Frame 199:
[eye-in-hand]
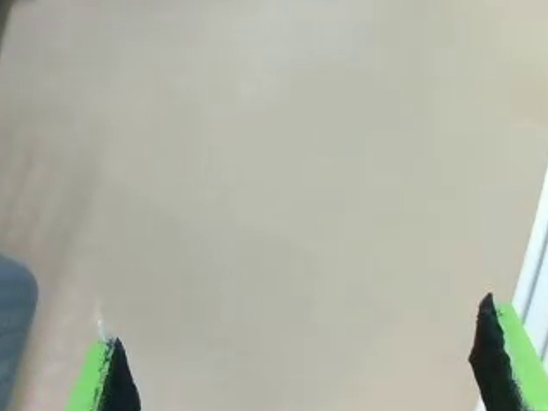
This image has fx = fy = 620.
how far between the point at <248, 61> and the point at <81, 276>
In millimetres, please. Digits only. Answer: 168
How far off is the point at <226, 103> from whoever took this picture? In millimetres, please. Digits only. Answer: 376
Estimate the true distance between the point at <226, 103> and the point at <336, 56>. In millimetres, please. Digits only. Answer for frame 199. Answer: 75
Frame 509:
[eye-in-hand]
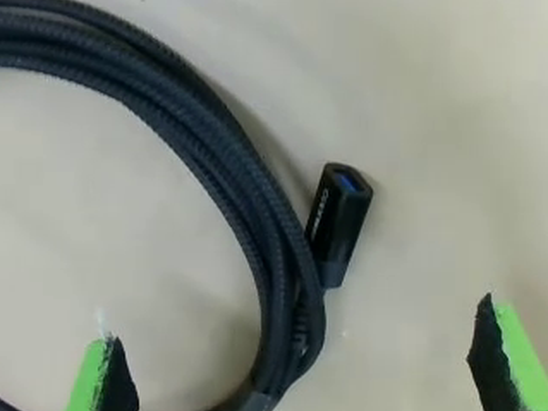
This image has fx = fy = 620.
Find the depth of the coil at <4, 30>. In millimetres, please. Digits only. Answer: 140
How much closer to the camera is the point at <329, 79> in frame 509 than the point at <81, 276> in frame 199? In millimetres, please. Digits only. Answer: 211
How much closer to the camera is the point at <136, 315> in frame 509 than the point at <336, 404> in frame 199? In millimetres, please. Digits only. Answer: 175
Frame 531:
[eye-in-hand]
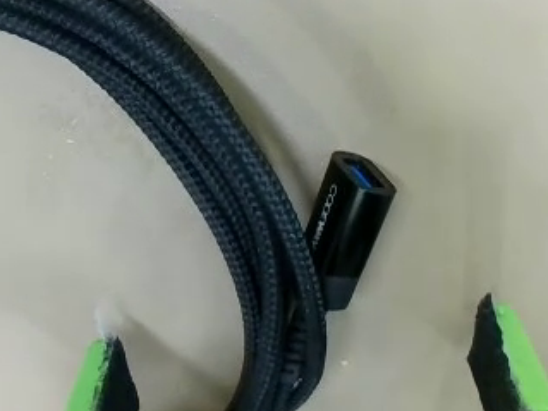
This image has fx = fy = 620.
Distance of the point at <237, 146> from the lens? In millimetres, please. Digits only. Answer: 117
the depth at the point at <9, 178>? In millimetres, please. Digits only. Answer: 135
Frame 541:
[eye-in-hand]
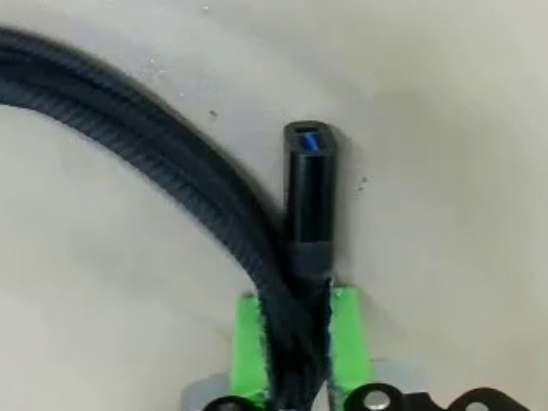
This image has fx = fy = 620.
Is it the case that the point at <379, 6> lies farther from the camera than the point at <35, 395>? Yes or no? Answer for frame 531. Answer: no
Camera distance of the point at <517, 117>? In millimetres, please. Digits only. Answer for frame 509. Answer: 160
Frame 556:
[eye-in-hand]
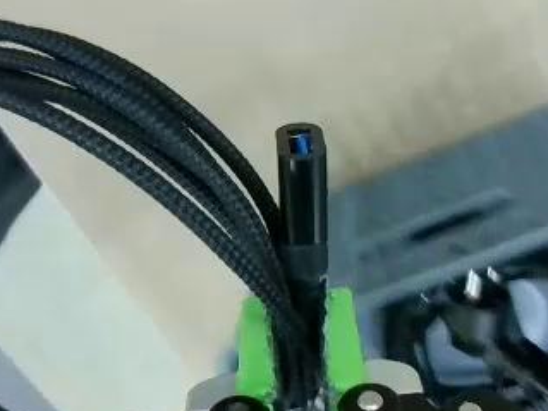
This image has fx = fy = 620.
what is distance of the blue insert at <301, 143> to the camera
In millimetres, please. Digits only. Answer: 139
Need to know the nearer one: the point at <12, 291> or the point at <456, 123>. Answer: point at <456, 123>
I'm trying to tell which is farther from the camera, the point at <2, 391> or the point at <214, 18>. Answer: point at <2, 391>
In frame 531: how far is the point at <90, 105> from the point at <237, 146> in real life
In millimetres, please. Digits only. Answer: 35
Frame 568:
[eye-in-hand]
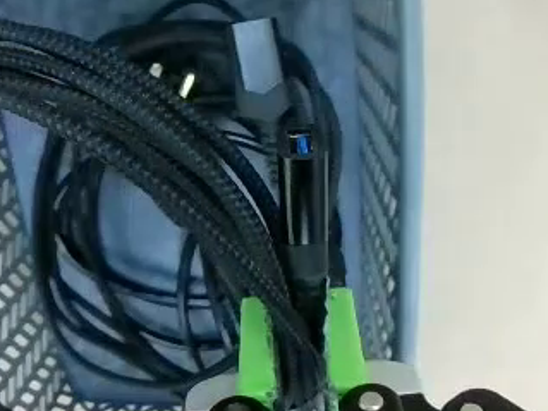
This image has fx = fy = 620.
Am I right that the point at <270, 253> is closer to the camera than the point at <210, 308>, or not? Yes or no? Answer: yes
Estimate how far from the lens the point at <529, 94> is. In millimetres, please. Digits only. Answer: 323
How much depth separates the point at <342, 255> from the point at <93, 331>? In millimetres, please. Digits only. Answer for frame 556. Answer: 1406
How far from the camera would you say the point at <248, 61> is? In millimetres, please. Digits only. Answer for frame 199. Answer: 378
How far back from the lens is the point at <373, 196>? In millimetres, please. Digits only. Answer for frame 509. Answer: 170
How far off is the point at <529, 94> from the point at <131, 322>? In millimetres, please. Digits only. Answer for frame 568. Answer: 272
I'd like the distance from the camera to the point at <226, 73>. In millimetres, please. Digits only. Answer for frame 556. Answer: 339
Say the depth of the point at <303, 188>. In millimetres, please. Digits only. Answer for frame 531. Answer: 135
